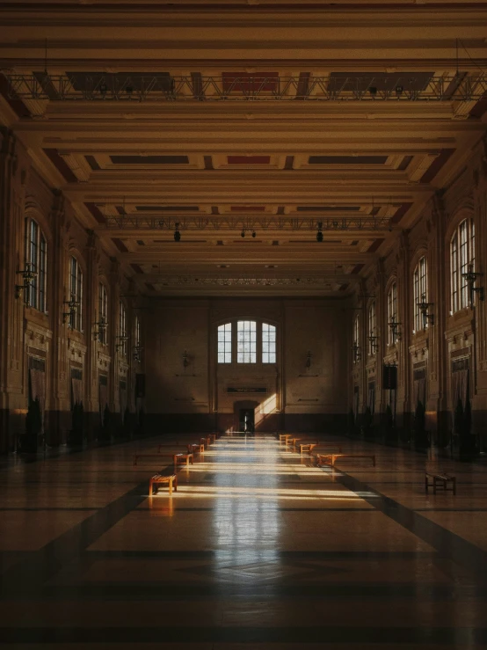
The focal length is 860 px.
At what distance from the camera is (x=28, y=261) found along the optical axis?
27.8 metres

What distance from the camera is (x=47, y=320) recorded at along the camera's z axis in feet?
98.5

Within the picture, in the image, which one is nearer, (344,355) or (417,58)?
(417,58)

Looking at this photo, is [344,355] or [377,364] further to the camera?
[344,355]

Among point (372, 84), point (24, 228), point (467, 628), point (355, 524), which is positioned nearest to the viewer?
point (467, 628)

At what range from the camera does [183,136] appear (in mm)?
25047

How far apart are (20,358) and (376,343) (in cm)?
2208

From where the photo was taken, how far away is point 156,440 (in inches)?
1566

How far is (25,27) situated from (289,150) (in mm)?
10405

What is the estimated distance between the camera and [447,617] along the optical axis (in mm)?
5449

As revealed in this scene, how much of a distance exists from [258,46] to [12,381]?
39.3 feet

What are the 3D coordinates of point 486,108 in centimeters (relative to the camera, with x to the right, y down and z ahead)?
(649, -577, 2302)

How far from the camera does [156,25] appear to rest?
17.7m

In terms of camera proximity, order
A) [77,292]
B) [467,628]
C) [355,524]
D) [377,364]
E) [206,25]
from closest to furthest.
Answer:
1. [467,628]
2. [355,524]
3. [206,25]
4. [77,292]
5. [377,364]

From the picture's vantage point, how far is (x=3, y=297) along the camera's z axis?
24.3 meters

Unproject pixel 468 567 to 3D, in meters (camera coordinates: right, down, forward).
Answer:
(1.89, 2.04, 7.25)

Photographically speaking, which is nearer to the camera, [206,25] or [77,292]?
[206,25]

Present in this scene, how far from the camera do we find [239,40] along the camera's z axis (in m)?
18.6

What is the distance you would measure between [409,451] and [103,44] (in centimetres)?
1604

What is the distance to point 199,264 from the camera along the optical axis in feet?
149

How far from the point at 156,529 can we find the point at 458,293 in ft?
69.5

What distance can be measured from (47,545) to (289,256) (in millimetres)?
35260

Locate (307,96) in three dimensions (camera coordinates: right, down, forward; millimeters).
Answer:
(1481, -5310, 20031)
